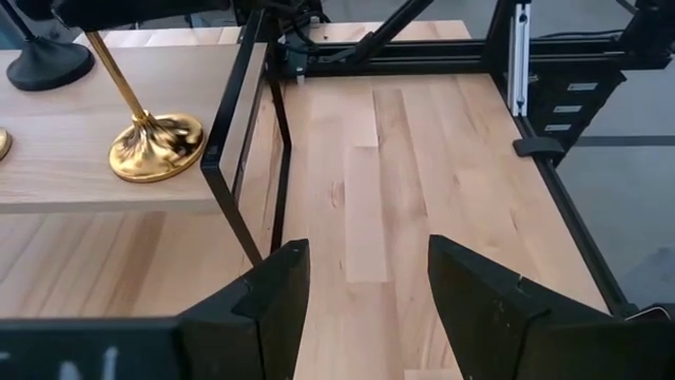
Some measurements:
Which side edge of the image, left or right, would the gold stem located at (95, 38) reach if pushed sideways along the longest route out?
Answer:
right
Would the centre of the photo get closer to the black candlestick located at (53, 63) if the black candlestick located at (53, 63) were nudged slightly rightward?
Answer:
yes
